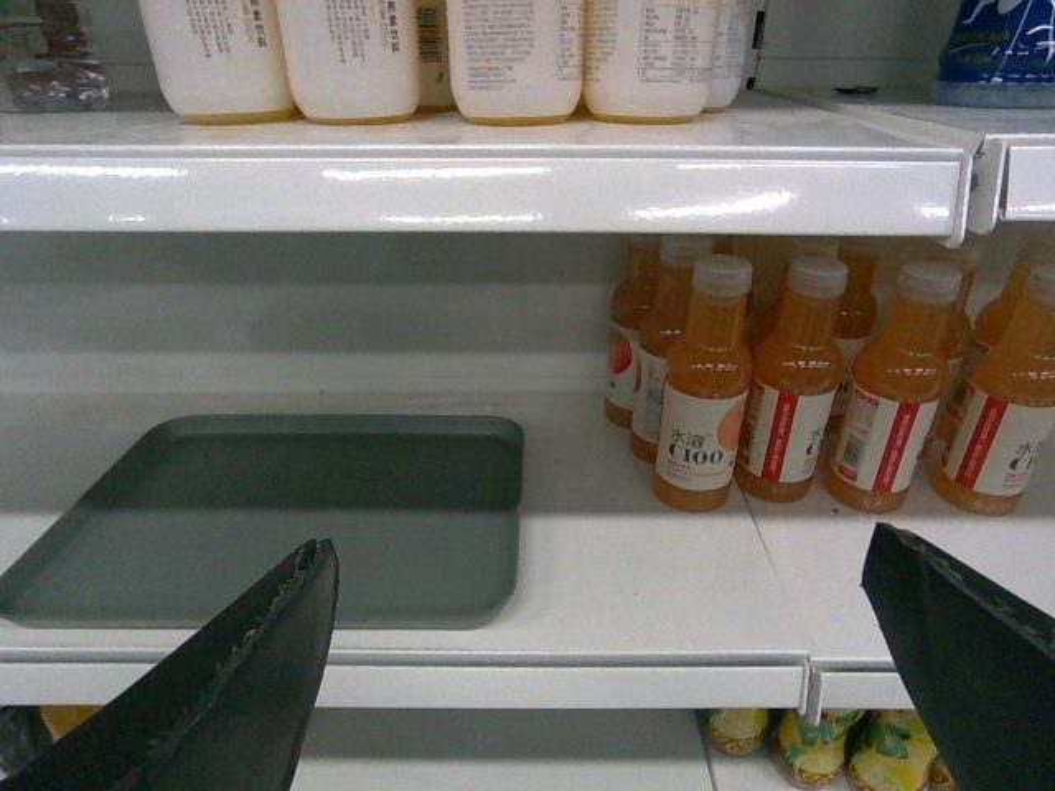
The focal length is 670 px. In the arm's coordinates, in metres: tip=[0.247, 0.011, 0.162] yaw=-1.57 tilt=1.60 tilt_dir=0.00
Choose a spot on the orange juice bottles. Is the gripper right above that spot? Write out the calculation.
Orange juice bottles: at (792, 386)
Going straight down, the gripper lands: below the image
Offset right in the image ≈ 0.173 m
Offset up in the image ≈ 0.368 m
Image right, in the arm's axes = (cos(yaw), sin(yaw)) = (cos(-1.57), sin(-1.57)) = (0.001, -1.000)
Image up, in the arm's axes = (-sin(yaw), cos(yaw)) = (1.000, 0.001)
Move = offset right * image right + offset up * image up = 0.173 * (0.001, -1.000) + 0.368 * (1.000, 0.001) = (0.368, -0.173) m
New position = tip + move = (0.247, 0.011) + (0.368, -0.173) = (0.615, -0.162) m
Length of the move = sqrt(0.368^2 + (-0.173)^2) = 0.407 m
Lined up (within 0.02 m)? 0.407 >= 0.02, so no
